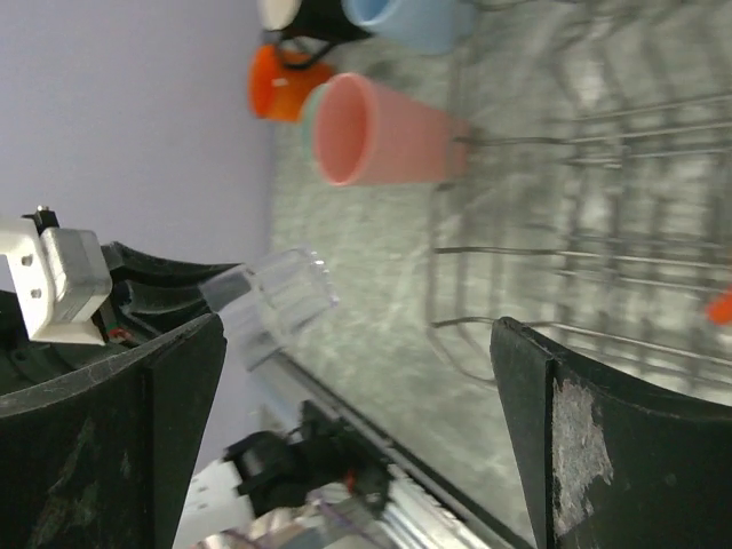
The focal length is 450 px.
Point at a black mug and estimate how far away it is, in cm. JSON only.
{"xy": [291, 20], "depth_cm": 44.8}
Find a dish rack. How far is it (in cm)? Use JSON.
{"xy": [583, 228], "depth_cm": 33.7}
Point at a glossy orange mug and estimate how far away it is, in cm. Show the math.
Location: (280, 88)
Edges: (279, 121), (296, 52)
Size in pixels = √((296 - 279)² + (121 - 52)²) = 71 px
True size ≈ 8.4 cm
Distance = focal length · true size / size in pixels = 450 · 8.4 / 71 = 53.2 cm
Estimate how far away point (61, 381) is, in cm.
8.7
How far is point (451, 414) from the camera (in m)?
0.454
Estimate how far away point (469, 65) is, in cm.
41.2
